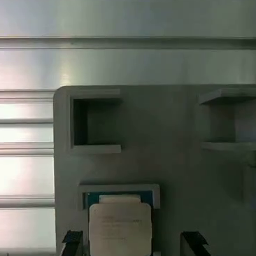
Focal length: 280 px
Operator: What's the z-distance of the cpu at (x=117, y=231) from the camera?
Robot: 18.5 cm
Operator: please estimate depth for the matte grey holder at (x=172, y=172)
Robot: 20.3 cm
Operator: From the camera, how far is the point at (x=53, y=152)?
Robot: 20.3 cm
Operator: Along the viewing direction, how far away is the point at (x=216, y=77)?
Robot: 21.2 cm
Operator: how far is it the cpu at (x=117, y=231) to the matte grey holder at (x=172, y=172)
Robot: 5.7 cm
